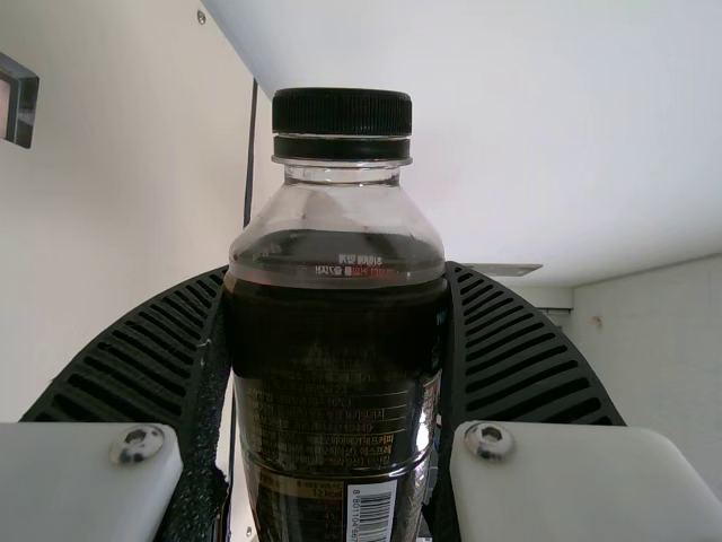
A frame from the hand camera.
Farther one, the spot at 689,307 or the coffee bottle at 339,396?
spot at 689,307
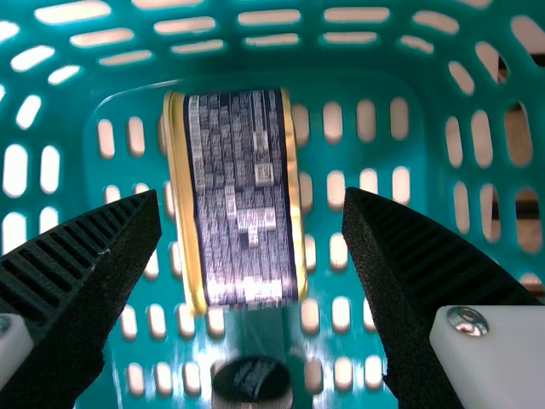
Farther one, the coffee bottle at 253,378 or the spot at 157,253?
spot at 157,253
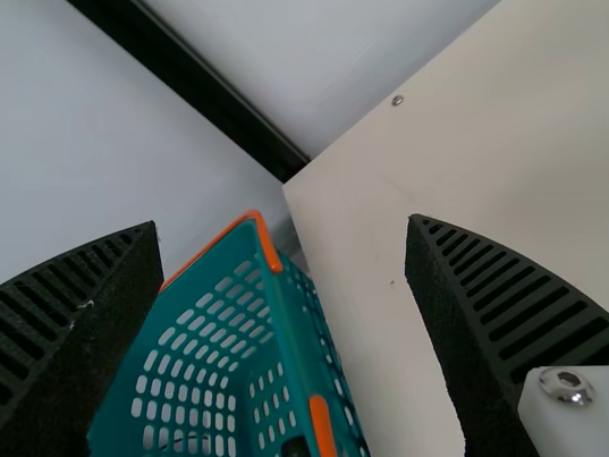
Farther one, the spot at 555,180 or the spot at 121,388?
spot at 121,388
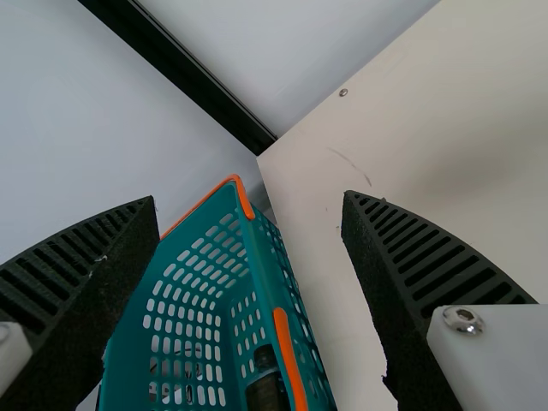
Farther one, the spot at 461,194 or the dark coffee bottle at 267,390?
dark coffee bottle at 267,390
